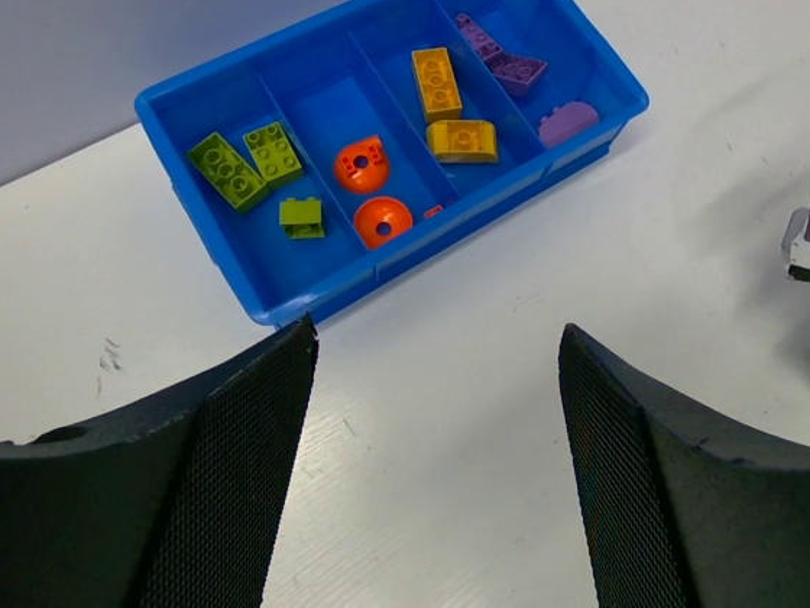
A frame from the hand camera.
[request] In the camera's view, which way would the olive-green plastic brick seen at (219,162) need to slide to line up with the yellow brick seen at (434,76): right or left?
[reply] Right
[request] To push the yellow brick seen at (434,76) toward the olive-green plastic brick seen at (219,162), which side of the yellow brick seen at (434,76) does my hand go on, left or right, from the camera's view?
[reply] Right
